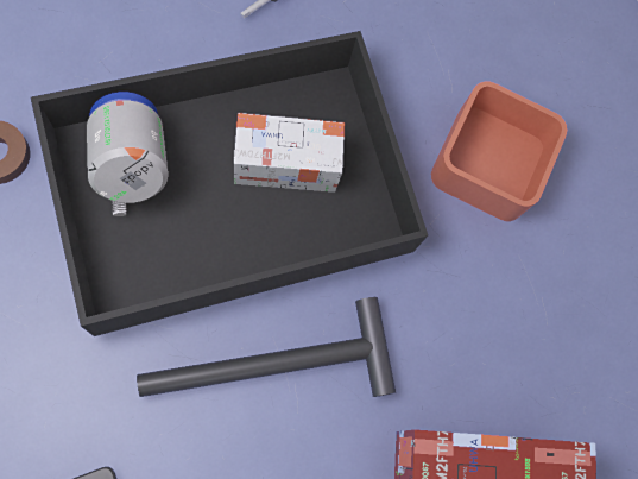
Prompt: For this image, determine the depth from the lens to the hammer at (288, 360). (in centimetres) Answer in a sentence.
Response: Measured from the camera, the hammer at (288, 360) is 83.4cm away.

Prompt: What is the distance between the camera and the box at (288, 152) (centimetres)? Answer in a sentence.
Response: The estimated depth of the box at (288, 152) from the camera is 84.9cm.

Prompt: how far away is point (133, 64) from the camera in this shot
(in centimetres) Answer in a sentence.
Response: From the lens, point (133, 64) is about 93.6cm away.

